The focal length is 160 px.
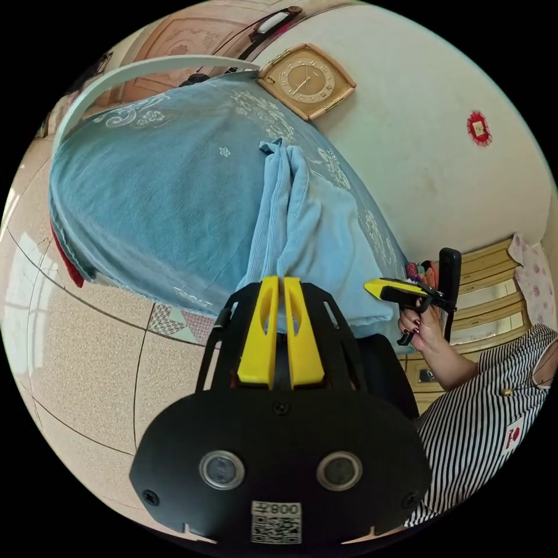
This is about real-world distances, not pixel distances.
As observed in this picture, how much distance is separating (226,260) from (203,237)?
0.142ft

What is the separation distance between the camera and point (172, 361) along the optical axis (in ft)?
1.871

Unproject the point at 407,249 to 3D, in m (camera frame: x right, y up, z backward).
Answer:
(1.457, 0.393, -1.517)

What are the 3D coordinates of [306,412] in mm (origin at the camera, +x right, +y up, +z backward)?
(9, -44, -45)

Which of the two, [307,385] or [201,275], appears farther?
[201,275]

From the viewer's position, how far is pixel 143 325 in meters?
0.522

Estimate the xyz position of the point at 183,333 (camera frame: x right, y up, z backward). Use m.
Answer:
(-0.435, -0.225, -0.631)

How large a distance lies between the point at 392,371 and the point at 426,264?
1589 mm

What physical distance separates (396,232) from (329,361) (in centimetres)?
179.8

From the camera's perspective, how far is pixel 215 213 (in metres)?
0.199

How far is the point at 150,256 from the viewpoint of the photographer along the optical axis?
6.24 inches

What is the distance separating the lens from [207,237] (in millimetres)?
190

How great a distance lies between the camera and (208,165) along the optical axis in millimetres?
201

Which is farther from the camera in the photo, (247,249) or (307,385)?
(247,249)

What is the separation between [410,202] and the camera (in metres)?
1.010

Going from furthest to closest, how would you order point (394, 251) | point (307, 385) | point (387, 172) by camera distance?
point (394, 251)
point (387, 172)
point (307, 385)

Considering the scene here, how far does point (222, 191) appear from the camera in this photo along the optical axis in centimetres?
21.2

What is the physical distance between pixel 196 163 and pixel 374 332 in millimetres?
639

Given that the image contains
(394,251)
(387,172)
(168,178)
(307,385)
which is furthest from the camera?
(394,251)

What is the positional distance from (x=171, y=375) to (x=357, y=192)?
131.5 cm

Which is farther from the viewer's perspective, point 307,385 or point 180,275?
point 180,275

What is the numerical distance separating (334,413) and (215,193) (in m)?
0.260

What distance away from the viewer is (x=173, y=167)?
16.0 centimetres
